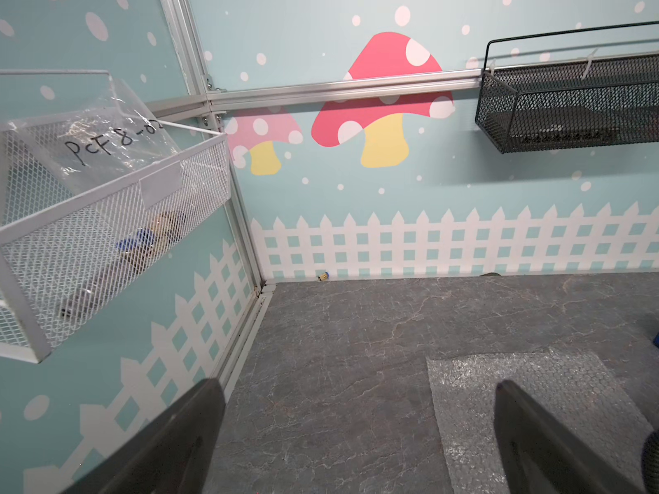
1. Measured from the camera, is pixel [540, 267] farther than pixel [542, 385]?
yes
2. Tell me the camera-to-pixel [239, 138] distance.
60.9 cm
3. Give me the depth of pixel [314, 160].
61.3 cm
